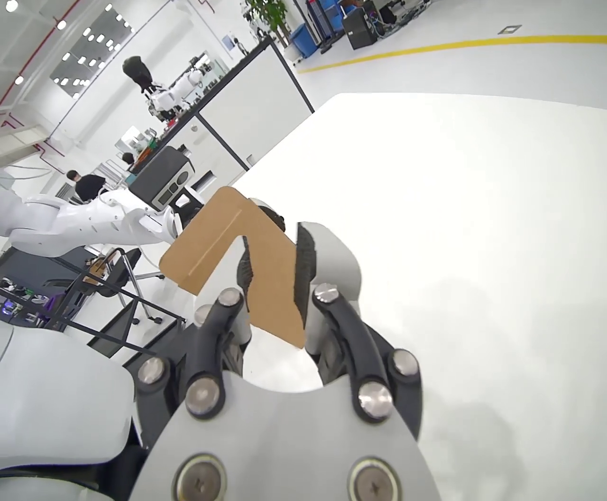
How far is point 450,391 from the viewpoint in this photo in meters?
0.158

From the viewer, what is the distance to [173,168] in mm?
235

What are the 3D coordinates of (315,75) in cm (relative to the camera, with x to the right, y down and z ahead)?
(35.4, -290.5, 379.9)

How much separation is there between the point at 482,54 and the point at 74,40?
6670 mm

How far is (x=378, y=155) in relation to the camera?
374 mm

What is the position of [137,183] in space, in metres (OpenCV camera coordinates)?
(-0.161, -0.061, 0.227)

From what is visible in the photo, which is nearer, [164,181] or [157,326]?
[164,181]

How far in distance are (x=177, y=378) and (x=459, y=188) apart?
30.8 cm

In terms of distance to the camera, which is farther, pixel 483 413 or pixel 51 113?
pixel 51 113

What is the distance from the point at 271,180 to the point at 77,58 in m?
6.509

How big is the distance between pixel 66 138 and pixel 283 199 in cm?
654.6

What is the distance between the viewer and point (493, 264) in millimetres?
188

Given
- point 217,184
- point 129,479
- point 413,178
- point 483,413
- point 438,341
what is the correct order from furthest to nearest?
point 217,184 > point 129,479 > point 413,178 > point 438,341 > point 483,413

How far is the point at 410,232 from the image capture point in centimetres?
25.7

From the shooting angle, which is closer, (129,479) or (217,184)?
(129,479)

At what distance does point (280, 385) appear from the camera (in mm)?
241

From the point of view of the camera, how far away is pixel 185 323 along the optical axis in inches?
61.62

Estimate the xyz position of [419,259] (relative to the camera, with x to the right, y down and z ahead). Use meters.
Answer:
(0.130, 0.018, 0.232)

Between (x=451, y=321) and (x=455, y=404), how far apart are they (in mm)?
61

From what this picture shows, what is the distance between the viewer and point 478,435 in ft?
0.440

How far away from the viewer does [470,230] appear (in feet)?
0.710

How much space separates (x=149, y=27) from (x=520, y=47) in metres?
6.133

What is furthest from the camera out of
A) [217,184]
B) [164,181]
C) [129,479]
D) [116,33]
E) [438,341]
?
[116,33]
